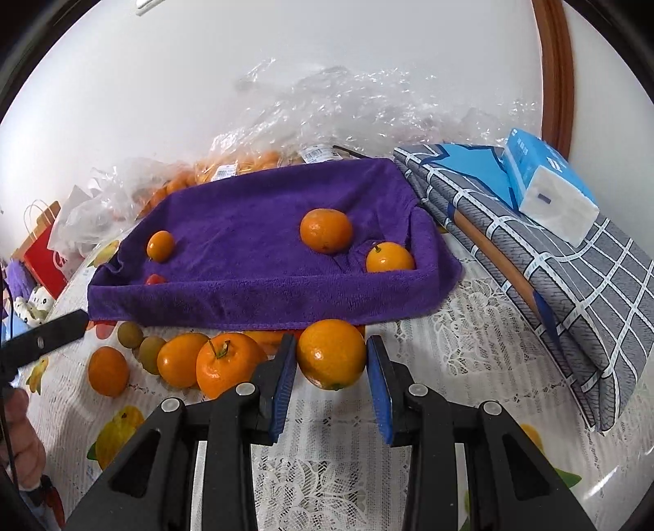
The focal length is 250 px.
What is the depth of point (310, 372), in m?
0.106
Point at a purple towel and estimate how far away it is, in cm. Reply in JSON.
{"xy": [239, 270], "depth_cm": 20.9}
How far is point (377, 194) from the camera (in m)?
0.253
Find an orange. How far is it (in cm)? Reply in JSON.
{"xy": [325, 229], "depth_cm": 18.9}
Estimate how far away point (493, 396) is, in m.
0.109
